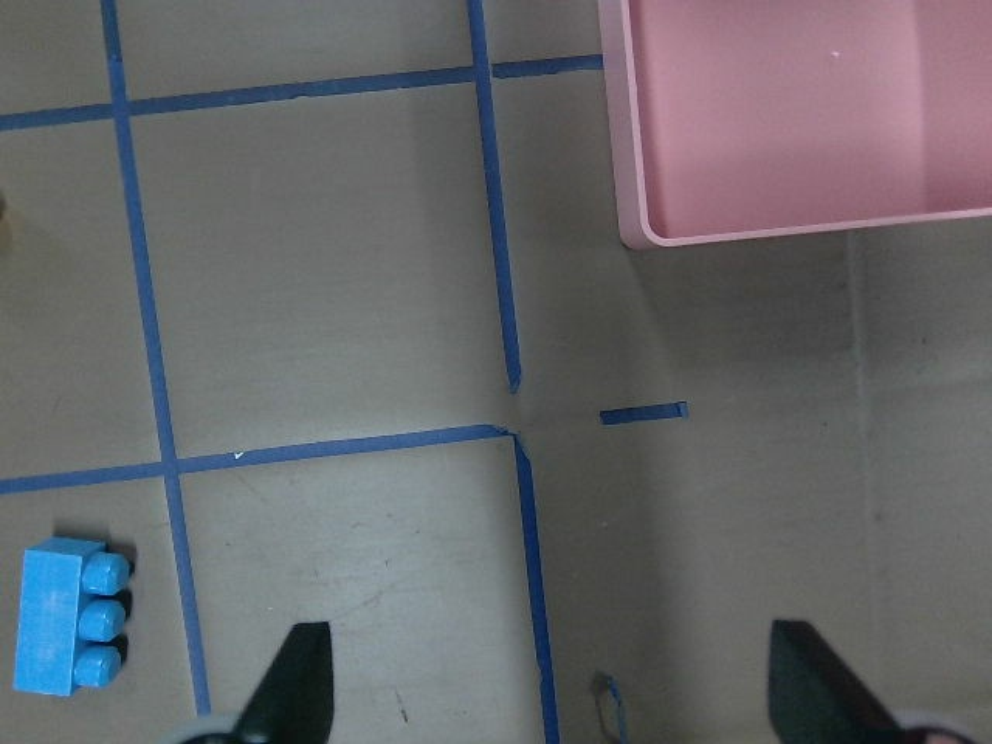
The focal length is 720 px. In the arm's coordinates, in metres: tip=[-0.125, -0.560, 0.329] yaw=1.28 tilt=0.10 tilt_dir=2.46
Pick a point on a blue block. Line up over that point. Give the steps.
Blue block: at (67, 626)
Going straight down, the gripper lands at: (503, 448)
Gap right in the image ≈ -0.288 m
Gap up in the image ≈ -0.106 m
Image right, in the arm's axes = (cos(yaw), sin(yaw)) = (cos(1.28), sin(1.28)) = (0.287, 0.958)
Image up, in the arm's axes = (-sin(yaw), cos(yaw)) = (-0.958, 0.287)
Move = gap right × image right + gap up × image up = -0.288 × (0.287, 0.958) + (-0.106) × (-0.958, 0.287) = (0.019, -0.306) m
Target = tip + move = (-0.125, -0.560) + (0.019, -0.306) = (-0.106, -0.866) m
Distance to move = √(0.019² + (-0.306)²) = 0.307 m
Lined up to begin with (within 0.02 m)? 0.307 ≥ 0.02, so no
